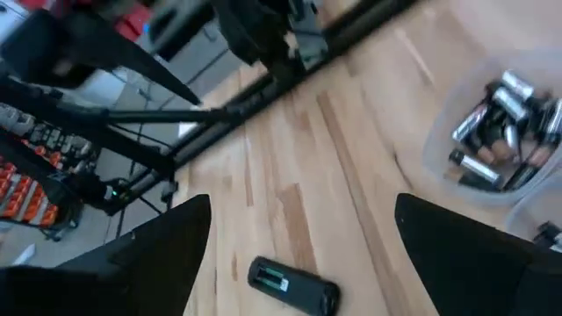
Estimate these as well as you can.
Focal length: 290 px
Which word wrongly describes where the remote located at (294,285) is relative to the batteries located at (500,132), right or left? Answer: right
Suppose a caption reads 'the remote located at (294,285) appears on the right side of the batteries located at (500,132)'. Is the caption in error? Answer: yes
